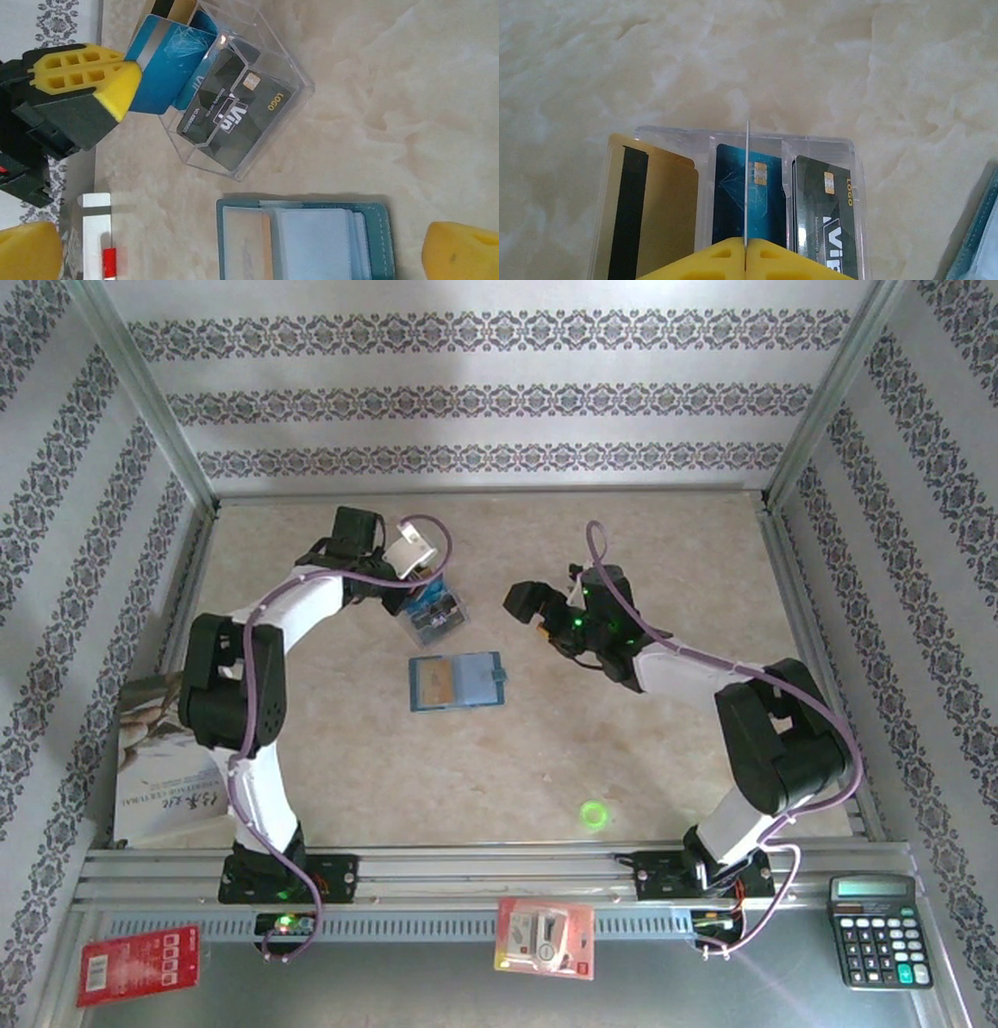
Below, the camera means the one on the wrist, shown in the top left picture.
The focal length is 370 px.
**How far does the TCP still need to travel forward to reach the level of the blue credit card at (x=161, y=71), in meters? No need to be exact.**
Close to 0.18 meters.

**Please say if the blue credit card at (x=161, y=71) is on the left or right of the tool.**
Looks like left.

